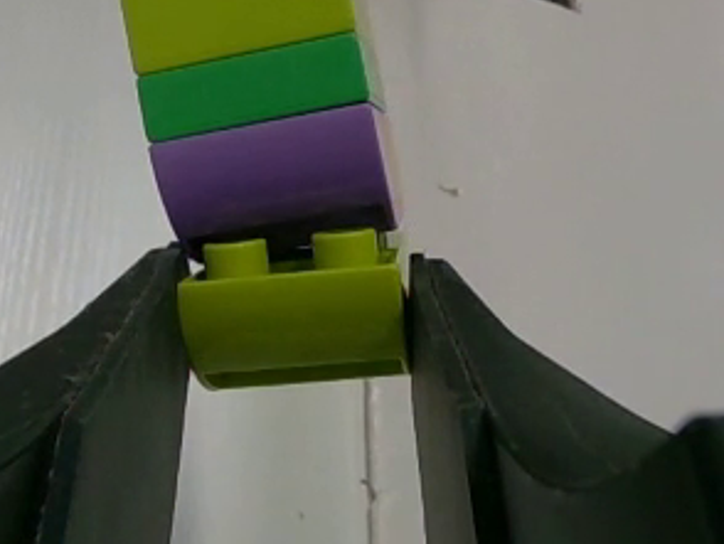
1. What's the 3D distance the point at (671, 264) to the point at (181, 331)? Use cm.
37.5 cm.
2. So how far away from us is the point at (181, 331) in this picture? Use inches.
5.3 in.
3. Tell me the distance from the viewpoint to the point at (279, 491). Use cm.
34.5 cm.
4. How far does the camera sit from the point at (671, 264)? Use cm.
46.7 cm.
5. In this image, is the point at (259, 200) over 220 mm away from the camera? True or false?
False.
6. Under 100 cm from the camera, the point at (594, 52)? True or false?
True.
